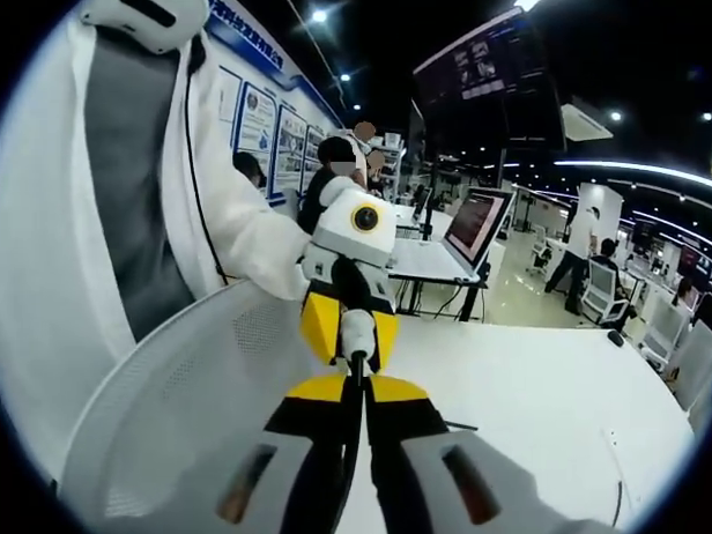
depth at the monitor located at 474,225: 65.6 centimetres.
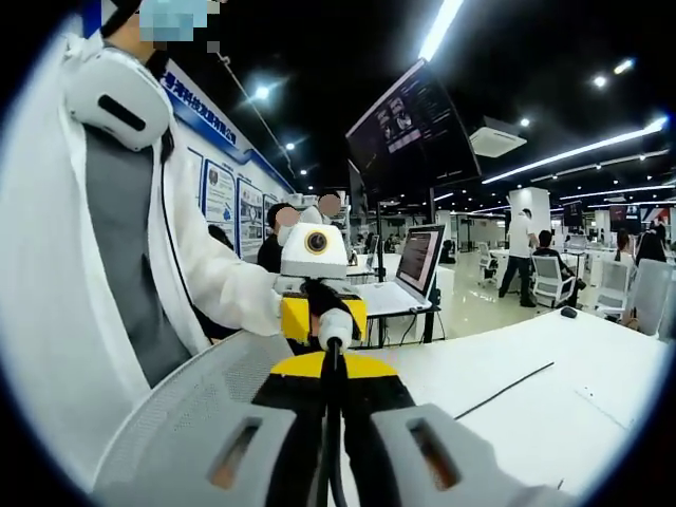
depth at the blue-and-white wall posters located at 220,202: 212.4 centimetres.
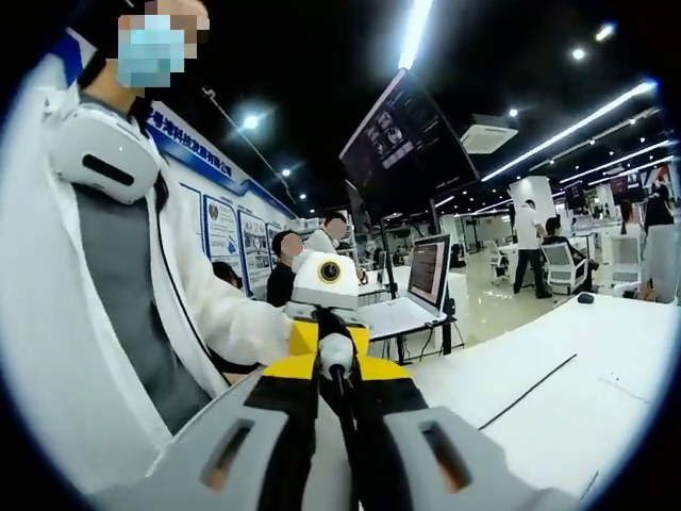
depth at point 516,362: 43.0 centimetres.
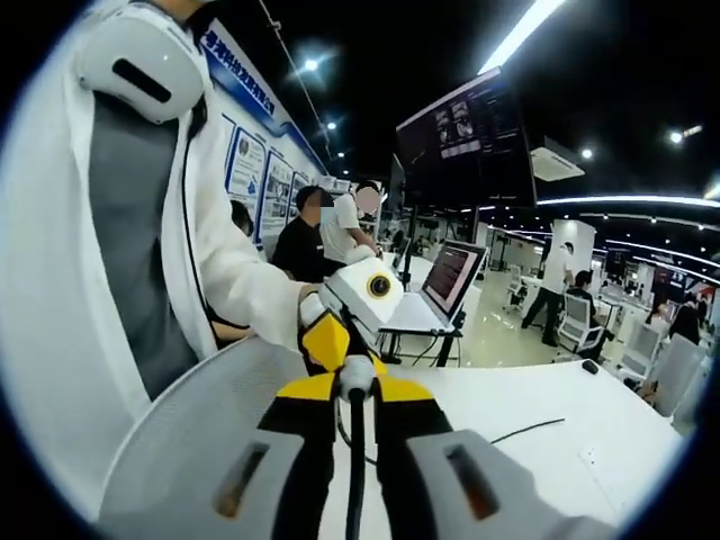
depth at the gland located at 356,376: 11.4 centimetres.
